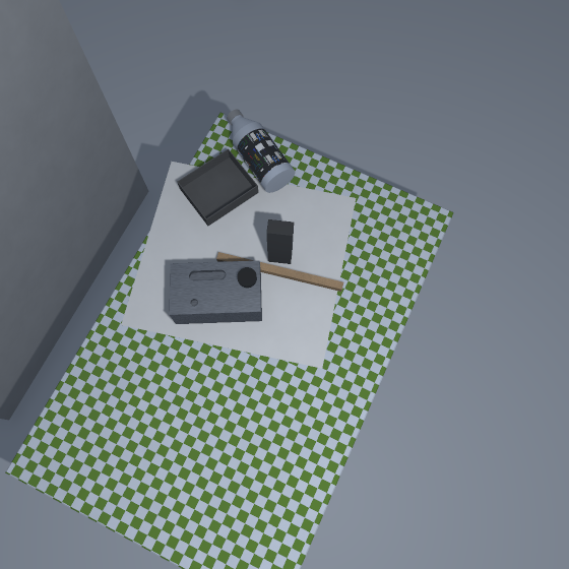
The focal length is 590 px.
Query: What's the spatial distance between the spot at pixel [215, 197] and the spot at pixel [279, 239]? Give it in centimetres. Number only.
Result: 21.4
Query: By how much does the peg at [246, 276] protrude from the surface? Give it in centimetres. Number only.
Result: 1.2
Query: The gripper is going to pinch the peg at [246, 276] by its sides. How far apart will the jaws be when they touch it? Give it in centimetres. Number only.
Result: 3.3
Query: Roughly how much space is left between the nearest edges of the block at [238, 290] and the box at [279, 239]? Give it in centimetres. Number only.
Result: 2.5
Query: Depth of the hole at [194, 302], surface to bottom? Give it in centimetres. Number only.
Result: 0.8
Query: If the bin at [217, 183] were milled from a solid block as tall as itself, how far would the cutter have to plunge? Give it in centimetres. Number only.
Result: 2.9
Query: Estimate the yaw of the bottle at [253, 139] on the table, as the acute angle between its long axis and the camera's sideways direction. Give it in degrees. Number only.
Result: 57
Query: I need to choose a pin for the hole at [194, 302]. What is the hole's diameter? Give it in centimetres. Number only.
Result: 1.3
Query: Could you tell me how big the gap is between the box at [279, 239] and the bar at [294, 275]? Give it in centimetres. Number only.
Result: 0.9
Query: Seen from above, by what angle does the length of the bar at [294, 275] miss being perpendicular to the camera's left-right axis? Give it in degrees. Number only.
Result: 78
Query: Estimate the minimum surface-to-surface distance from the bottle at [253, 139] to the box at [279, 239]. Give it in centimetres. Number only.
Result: 10.7
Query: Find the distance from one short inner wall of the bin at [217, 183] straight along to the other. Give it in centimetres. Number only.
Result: 11.4
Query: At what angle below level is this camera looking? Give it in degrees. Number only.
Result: 73
